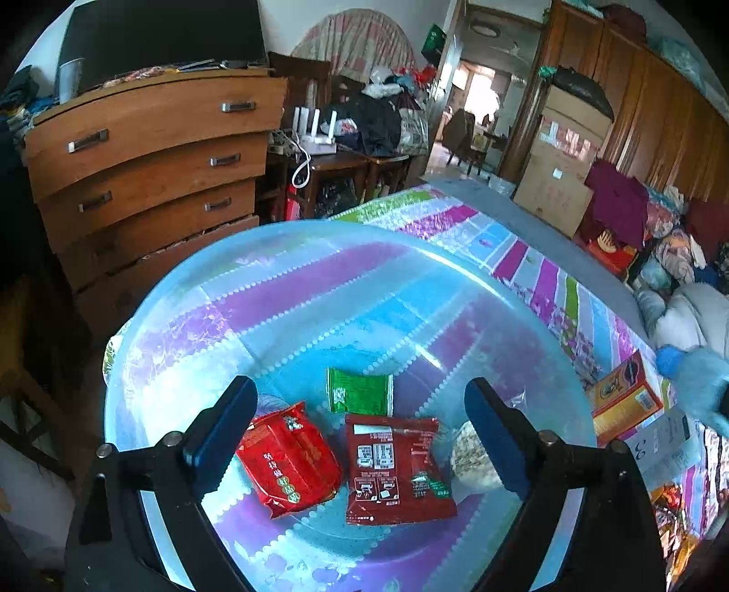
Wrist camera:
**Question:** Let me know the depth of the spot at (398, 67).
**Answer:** 160.1 cm

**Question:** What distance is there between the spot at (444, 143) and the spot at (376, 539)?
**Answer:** 453.9 cm

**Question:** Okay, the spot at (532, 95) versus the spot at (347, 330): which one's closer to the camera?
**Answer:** The spot at (347, 330)

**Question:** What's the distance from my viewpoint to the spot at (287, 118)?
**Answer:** 115.0 cm

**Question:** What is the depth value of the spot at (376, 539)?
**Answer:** 17.3 cm

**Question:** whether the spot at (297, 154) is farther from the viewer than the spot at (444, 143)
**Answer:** No

